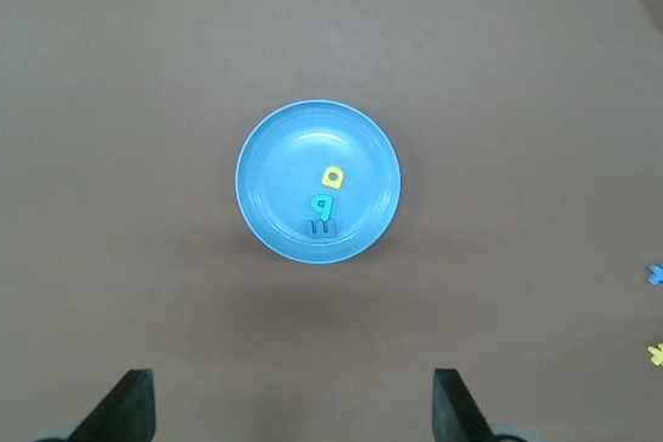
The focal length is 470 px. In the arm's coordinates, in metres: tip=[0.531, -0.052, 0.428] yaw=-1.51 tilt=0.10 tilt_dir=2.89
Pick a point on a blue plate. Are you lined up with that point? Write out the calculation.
Blue plate: pixel (316, 180)
Where the gripper would land: (327, 188)
Gap right in the picture ≈ -0.012 m
Gap up in the picture ≈ 0.011 m
Picture right, in the arm's axes = (cos(yaw), sin(yaw)) = (cos(-1.51), sin(-1.51)) = (0.061, -0.998)
Picture up, in the arm's axes = (-sin(yaw), cos(yaw)) = (0.998, 0.061)
Move = gap right × picture right + gap up × picture up = -0.012 × (0.061, -0.998) + 0.011 × (0.998, 0.061) = (0.010, 0.013) m
New position = tip + move = (0.531, -0.052) + (0.010, 0.013) = (0.541, -0.039) m
Distance to move = √(0.010² + 0.013²) = 0.016 m
Lined up (within 0.02 m)? 0.016 < 0.02, so yes
